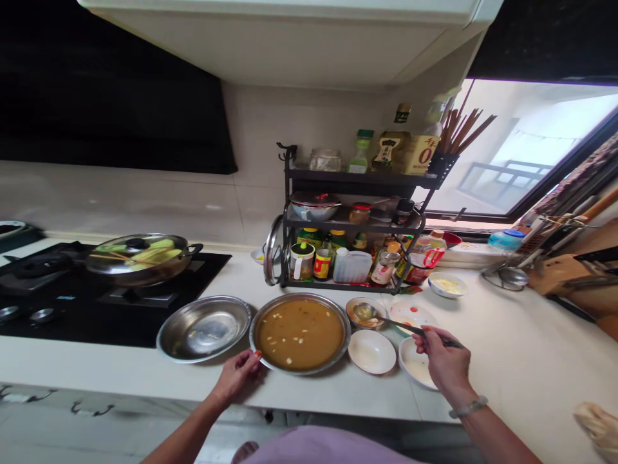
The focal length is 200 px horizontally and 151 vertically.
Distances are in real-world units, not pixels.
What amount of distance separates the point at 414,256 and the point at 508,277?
0.35m

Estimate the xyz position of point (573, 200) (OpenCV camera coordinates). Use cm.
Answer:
(111.9, -17.7, 79.5)

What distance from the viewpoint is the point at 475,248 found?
2.866 feet

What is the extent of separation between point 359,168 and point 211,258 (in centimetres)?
70.8

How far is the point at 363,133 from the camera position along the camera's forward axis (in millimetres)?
496

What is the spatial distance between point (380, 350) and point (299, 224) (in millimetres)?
492

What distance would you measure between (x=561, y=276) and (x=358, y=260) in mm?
722

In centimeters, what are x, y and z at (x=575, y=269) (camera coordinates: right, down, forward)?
(90.5, 16.5, 63.6)

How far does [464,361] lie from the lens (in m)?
0.32

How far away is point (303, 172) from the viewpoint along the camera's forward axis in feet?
1.98

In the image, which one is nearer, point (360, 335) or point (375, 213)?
point (360, 335)

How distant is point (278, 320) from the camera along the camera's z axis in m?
0.55

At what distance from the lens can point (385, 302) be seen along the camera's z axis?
0.67 m

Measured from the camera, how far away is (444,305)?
66.3 cm

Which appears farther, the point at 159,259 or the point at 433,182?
the point at 159,259

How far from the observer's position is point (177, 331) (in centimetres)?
51.8

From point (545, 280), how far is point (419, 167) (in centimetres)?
78.3

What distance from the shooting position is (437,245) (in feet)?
2.36

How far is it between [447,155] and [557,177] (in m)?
0.83

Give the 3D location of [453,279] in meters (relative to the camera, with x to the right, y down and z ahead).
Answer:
(0.549, 0.235, 0.730)

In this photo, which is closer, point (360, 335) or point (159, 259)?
point (360, 335)
